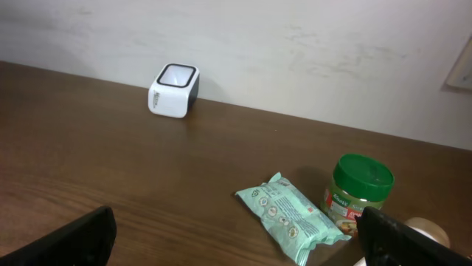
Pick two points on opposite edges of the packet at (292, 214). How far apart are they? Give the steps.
True span ≈ 6.3 cm
Opposite edges: (273, 237), (307, 199)
Apparent span = √((307 - 273)² + (237 - 199)²) = 51 px
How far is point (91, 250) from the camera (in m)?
0.080
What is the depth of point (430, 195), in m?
0.398
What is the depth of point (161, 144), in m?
0.438
